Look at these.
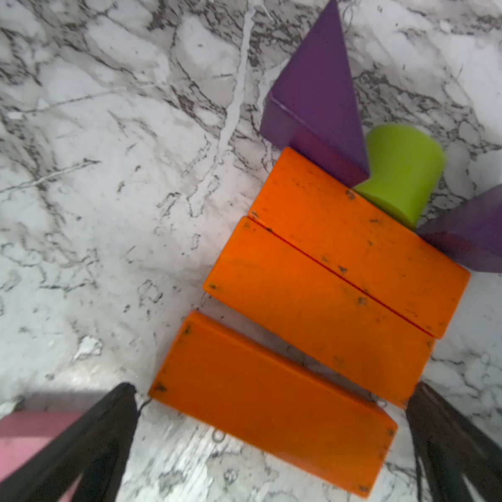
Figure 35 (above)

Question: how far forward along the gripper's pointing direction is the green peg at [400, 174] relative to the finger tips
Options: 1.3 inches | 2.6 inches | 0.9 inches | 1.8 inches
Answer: 1.8 inches

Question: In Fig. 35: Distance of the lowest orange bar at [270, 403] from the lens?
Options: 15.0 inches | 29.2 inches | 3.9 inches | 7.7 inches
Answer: 3.9 inches

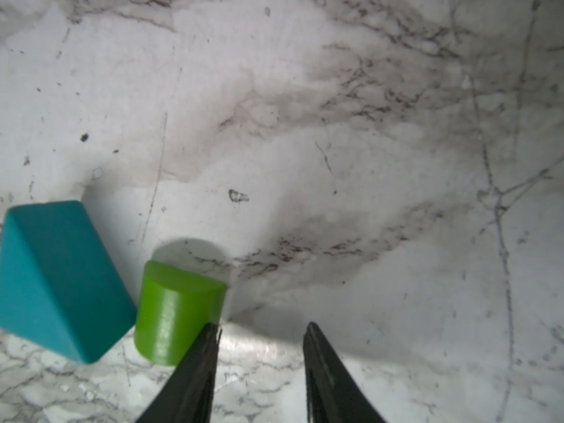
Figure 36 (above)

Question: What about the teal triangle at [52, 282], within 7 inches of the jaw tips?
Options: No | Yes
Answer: Yes

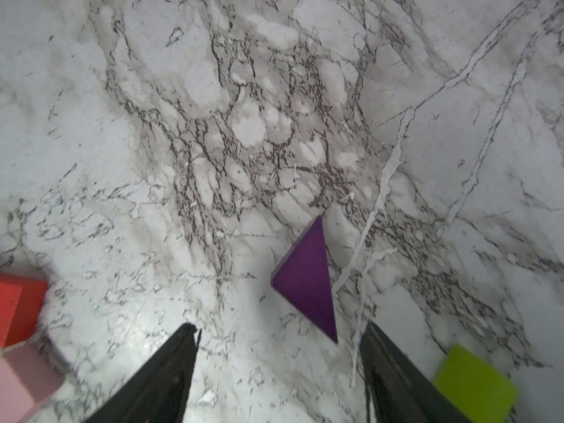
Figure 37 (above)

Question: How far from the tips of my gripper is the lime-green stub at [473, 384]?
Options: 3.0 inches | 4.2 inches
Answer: 4.2 inches

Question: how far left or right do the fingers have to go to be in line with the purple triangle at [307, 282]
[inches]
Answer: Right: 0.5 inches

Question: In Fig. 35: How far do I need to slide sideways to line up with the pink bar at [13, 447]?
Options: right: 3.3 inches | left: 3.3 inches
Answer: left: 3.3 inches

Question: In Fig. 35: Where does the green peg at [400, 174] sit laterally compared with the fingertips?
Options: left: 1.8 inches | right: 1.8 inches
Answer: right: 1.8 inches

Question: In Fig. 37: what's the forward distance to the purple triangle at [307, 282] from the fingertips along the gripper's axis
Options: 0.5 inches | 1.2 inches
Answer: 1.2 inches

